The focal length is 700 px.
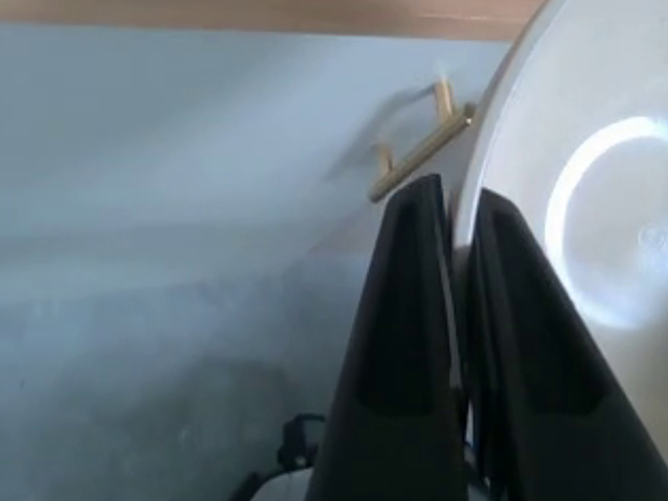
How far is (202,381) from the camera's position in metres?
0.893

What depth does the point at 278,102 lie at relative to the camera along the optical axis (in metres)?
0.356

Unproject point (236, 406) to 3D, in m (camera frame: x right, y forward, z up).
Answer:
(-0.122, 0.905, -0.200)

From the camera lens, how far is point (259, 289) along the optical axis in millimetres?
925

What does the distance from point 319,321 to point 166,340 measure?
7.96 inches

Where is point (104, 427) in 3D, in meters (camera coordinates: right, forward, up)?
(-0.271, 0.857, -0.211)

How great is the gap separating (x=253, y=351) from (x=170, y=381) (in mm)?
108

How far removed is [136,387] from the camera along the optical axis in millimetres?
868

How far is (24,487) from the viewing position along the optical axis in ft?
2.719

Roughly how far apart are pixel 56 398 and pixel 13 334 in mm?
88

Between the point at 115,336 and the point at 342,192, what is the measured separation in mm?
437

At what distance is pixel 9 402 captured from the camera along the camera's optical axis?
0.829m

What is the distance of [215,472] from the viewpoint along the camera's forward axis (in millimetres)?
891

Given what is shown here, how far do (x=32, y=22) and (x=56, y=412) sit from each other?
0.684m

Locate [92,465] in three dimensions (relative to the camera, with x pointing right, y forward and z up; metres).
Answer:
(-0.284, 0.851, -0.255)

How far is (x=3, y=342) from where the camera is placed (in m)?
0.831

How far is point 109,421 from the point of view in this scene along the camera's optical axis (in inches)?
33.81
